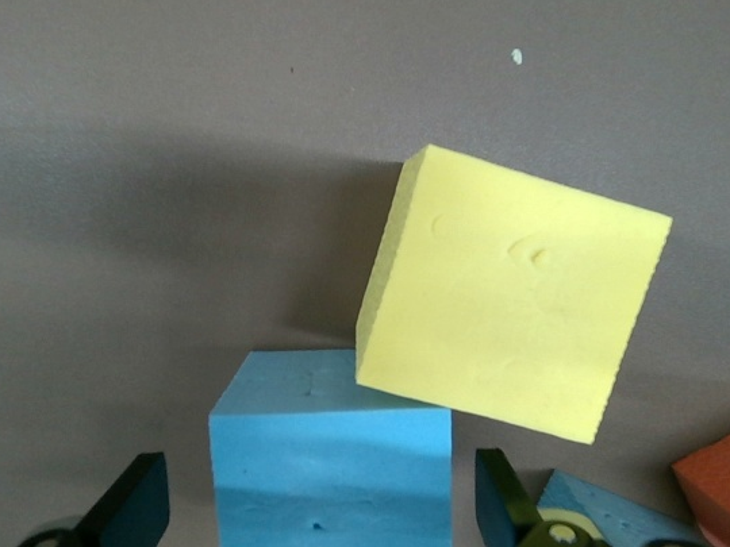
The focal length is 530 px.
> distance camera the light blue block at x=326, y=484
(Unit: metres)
Around 0.131 metres.
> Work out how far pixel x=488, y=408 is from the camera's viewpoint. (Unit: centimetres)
12.8 centimetres.
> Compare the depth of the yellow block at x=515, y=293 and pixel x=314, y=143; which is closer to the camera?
The closer one is the yellow block at x=515, y=293.
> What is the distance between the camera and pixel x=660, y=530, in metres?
The camera is 0.179 metres from pixel x=660, y=530.
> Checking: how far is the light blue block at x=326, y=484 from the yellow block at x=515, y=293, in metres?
Around 0.066 metres.
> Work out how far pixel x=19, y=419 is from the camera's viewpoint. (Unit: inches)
Depth: 7.3 inches.
